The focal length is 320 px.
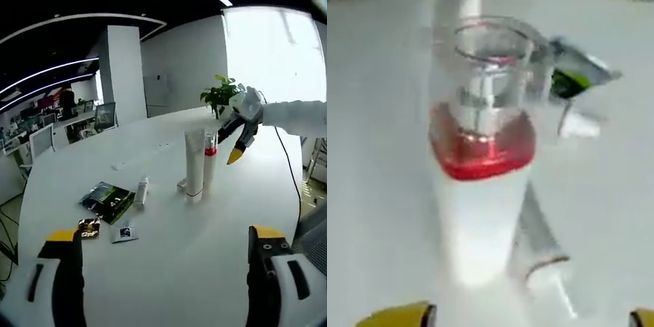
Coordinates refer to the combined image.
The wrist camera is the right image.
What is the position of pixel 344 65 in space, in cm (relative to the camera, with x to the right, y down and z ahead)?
(-19.7, -12.7, 37.9)

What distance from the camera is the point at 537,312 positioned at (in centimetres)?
19.5

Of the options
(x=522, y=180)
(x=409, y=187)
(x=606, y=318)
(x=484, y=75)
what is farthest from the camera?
(x=409, y=187)

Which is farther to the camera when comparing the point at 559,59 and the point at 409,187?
the point at 559,59

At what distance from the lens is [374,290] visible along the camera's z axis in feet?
0.65

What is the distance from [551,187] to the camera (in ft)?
0.88

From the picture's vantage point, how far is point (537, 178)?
0.27m

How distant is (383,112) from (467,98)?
0.24 meters

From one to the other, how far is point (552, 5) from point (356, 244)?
0.56 metres

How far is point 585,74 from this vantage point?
394 mm

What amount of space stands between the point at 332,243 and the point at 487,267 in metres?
0.12

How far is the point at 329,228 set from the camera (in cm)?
22.6

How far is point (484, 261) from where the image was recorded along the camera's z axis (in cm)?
17.4

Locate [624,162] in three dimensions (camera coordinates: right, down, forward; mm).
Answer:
(132, -1, 296)

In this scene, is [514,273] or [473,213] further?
[514,273]

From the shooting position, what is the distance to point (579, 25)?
519mm

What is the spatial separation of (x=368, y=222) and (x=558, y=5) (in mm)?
553
